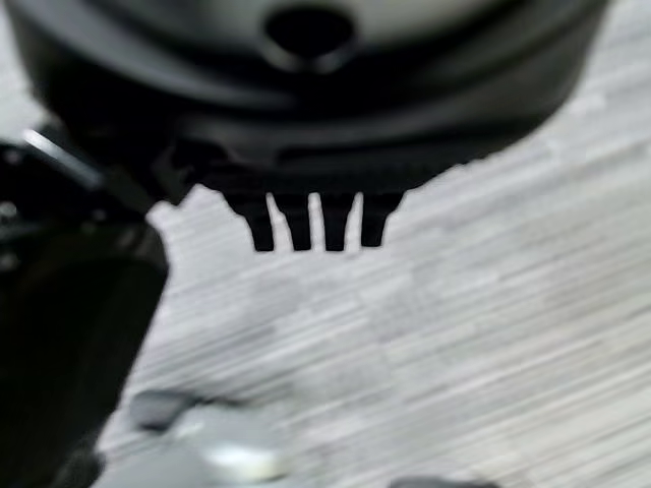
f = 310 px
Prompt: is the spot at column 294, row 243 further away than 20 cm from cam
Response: No.

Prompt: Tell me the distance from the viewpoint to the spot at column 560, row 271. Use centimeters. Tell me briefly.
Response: Depth: 60.0 cm.

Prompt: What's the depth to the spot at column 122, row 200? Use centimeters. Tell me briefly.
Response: It's about 7.7 cm away.

